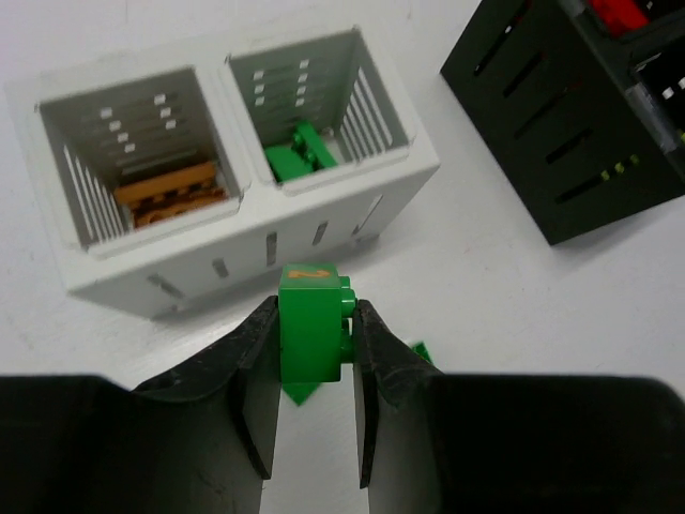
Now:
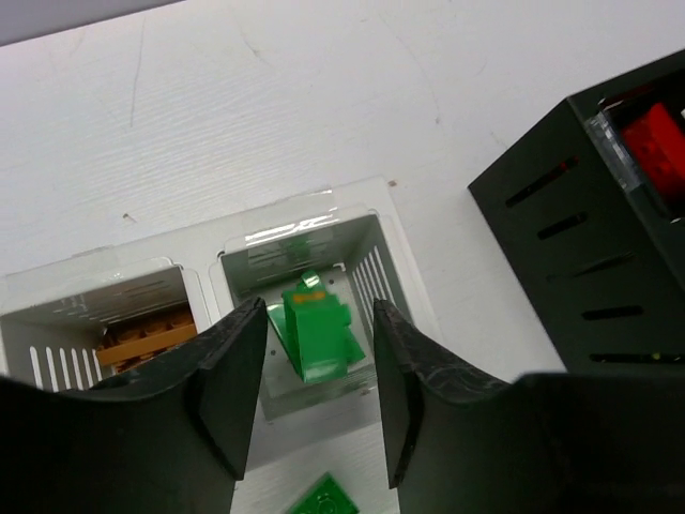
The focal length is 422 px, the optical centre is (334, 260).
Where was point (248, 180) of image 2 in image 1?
hidden
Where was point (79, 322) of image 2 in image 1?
[99, 158]
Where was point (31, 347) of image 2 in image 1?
[64, 147]
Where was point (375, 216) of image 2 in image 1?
[358, 33]
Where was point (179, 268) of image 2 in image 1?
[192, 69]
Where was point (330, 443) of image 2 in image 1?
hidden
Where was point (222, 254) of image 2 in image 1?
[229, 58]
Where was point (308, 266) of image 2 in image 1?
[302, 120]
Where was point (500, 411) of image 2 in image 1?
on the gripper
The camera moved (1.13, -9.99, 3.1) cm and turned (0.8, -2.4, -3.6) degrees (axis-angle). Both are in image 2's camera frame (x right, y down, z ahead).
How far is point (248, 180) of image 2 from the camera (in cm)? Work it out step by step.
Match in image 1: hidden, so can't triangulate
Estimated depth: about 33.0 cm
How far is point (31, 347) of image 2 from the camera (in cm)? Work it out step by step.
Match in image 1: (64, 147)
Lens distortion: small
With the camera's turn undone = (64, 147) rotated by (-0.8, 2.4, 3.6) degrees = (96, 140)
Parallax in y = 140 - 347 = -207 px
Pixels from centre = 140 - 260 = -120 px
Depth = (focal length * move down - pixels from centre * move ahead) / parallax = (422 * (-9.99) - (-120) * 3.1) / (-207) = (-4215.78 - (-372)) / (-207) = -3843.78 / (-207) = 18.6 cm
